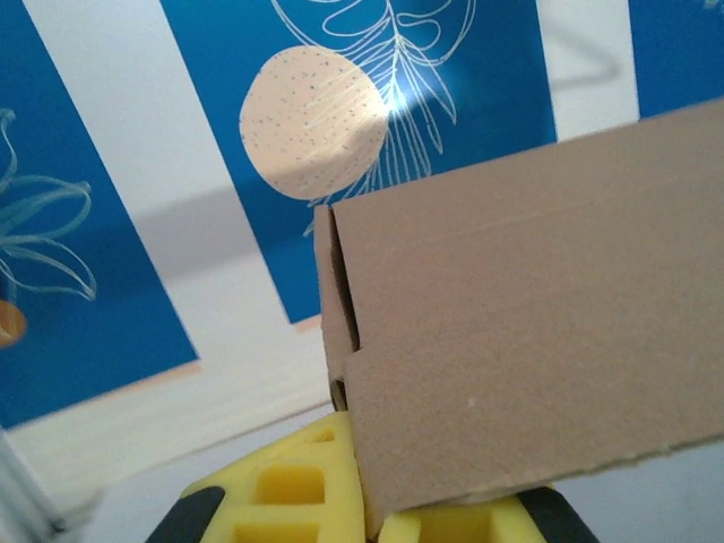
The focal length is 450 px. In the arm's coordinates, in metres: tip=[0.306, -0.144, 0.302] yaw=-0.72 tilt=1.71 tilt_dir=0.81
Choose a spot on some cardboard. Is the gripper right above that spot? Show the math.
Cardboard: pixel (479, 344)
Going straight down, the gripper lands at: (370, 436)
Offset right in the picture ≈ 0.025 m
Offset up in the picture ≈ 0.000 m
Picture right, in the arm's axes = (cos(yaw), sin(yaw)) = (cos(-0.72), sin(-0.72)) = (0.752, -0.659)
Picture up, in the arm's axes = (-sin(yaw), cos(yaw)) = (0.659, 0.752)
Move = offset right × picture right + offset up × picture up = 0.025 × (0.752, -0.659) + 0.000 × (0.659, 0.752) = (0.019, -0.016) m
New position = tip + move = (0.306, -0.144) + (0.019, -0.016) = (0.325, -0.160) m
Length of the move = √(0.019² + (-0.016)²) = 0.025 m
Lined up (within 0.02 m)? 0.025 ≥ 0.02, so no
